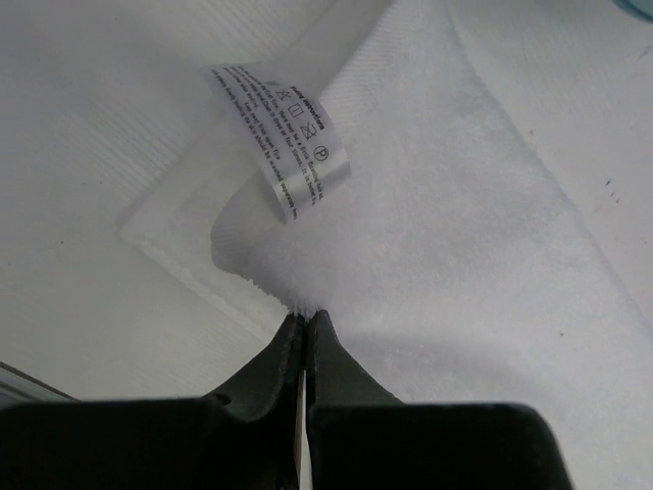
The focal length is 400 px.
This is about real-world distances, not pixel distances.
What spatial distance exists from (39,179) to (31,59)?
0.057m

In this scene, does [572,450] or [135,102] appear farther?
[572,450]

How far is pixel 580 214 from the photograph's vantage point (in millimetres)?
281

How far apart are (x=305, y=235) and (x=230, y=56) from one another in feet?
0.335

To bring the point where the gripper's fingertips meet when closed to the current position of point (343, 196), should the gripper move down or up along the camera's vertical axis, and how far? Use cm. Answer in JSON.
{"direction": "up", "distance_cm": 5.4}

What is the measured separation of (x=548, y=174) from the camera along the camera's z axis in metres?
0.263

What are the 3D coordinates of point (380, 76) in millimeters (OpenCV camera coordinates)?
(26, -95, 219)

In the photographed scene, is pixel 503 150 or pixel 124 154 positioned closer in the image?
pixel 124 154

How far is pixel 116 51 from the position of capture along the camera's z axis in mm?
191

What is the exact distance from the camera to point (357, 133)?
0.733 ft

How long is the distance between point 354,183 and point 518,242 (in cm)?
12.6

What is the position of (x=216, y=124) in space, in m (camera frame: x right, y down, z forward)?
(-0.062, -0.066, 0.211)

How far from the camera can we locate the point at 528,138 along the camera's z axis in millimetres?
252

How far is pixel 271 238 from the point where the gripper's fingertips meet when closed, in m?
0.092

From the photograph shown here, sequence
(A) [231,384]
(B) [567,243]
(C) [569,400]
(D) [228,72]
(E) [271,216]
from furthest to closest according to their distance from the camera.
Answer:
(C) [569,400]
(B) [567,243]
(E) [271,216]
(D) [228,72]
(A) [231,384]

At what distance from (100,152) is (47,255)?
0.066 m

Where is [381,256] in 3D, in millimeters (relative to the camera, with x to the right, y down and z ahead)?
(29, 5, 246)

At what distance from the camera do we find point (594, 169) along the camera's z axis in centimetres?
27.1

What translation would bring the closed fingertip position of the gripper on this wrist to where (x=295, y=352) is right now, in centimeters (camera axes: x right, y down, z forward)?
(-0.2, 0.3, -4.5)

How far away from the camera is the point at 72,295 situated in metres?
0.227

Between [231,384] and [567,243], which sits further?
[567,243]

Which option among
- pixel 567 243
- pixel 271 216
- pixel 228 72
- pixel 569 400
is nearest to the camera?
pixel 228 72

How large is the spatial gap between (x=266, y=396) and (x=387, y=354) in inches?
8.12

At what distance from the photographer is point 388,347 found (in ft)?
0.876

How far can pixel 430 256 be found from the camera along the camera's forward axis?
254mm

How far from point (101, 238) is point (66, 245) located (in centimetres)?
1.9

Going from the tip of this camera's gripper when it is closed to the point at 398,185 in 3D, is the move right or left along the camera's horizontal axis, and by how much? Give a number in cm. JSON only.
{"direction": "right", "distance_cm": 4.7}
